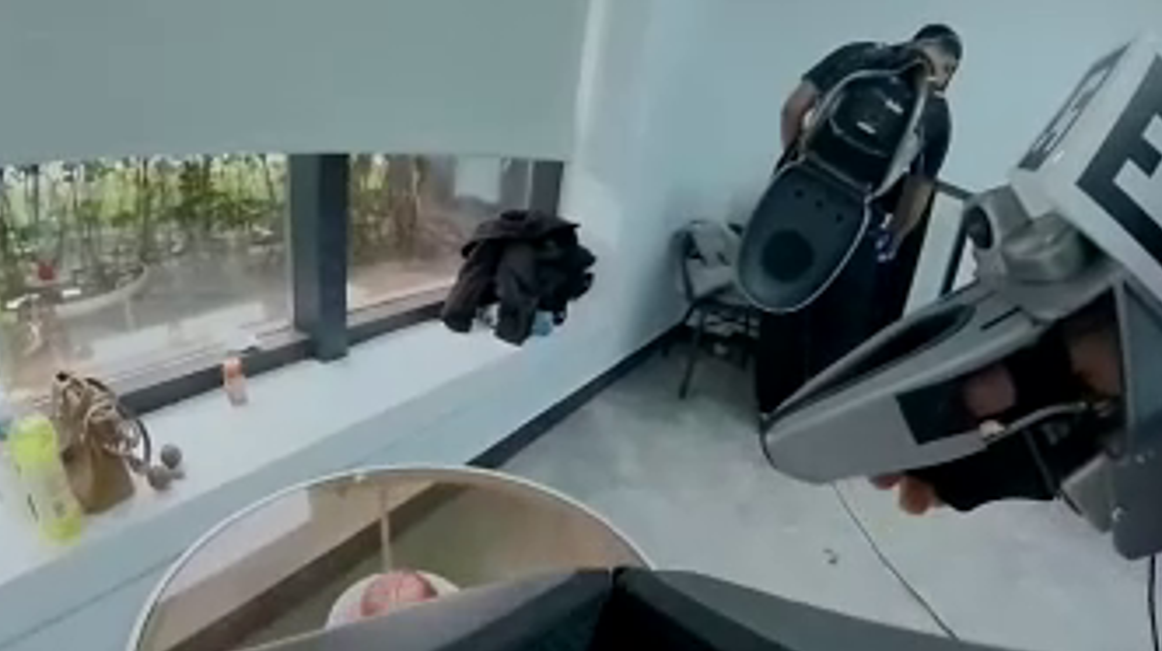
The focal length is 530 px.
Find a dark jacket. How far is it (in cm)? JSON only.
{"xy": [530, 264], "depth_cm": 170.8}
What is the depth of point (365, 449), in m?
1.083
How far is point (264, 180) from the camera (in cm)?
109.9
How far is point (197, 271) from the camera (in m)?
1.017
